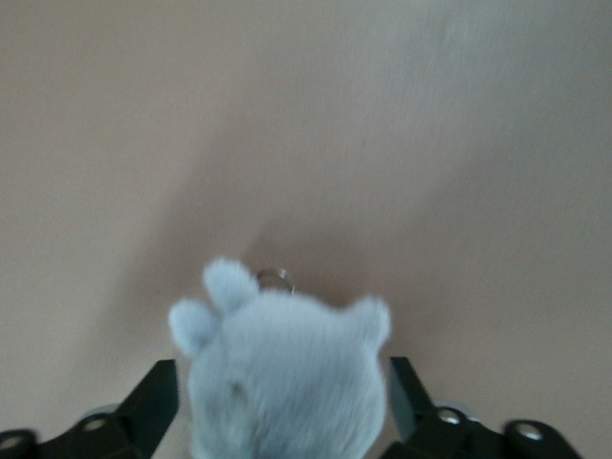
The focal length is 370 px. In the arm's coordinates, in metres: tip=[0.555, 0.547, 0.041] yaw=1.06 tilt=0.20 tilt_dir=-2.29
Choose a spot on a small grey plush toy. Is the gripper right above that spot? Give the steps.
Small grey plush toy: at (286, 354)
Going straight down, the gripper lands at: (283, 365)
Gap right in the image ≈ 0.006 m
Gap up in the image ≈ 0.012 m
Image right, in the arm's axes = (cos(yaw), sin(yaw)) = (cos(1.06), sin(1.06)) = (0.489, 0.872)
Image up, in the arm's axes = (-sin(yaw), cos(yaw)) = (-0.872, 0.489)
Move = gap right × image right + gap up × image up = 0.006 × (0.489, 0.872) + 0.012 × (-0.872, 0.489) = (-0.008, 0.011) m
Target = tip + move = (0.555, 0.547) + (-0.008, 0.011) = (0.547, 0.558) m
Distance to move = √((-0.008)² + 0.011²) = 0.014 m
Lined up (within 0.02 m)? 0.014 < 0.02, so yes
